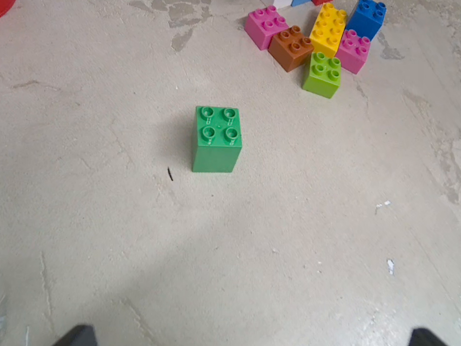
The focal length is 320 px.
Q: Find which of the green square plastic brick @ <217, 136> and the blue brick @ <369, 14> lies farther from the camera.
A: the blue brick
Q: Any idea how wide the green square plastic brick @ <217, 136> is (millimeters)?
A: 32 millimeters
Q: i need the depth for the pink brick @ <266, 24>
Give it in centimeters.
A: 31.7 centimeters
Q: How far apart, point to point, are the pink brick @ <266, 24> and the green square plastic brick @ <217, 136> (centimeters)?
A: 14.4 centimeters
